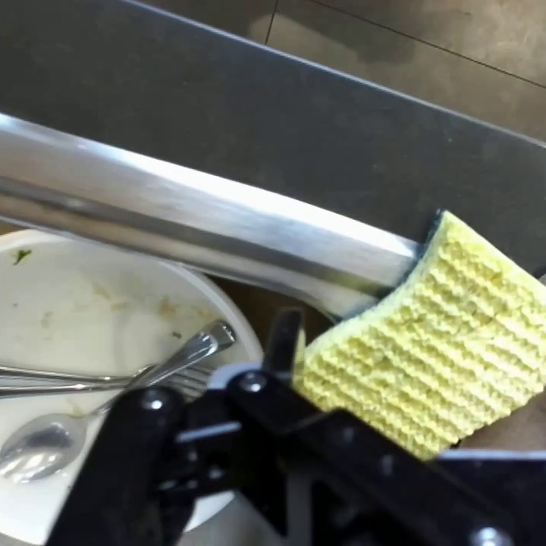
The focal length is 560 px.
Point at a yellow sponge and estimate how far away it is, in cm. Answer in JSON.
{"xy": [440, 342], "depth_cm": 20.3}
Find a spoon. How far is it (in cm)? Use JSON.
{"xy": [45, 447], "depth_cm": 34.0}
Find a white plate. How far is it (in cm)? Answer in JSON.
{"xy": [20, 327], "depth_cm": 32.6}
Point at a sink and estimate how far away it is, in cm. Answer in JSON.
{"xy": [171, 208], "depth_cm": 19.6}
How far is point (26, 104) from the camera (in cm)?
18.4
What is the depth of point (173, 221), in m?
0.198
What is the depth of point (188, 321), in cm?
33.6
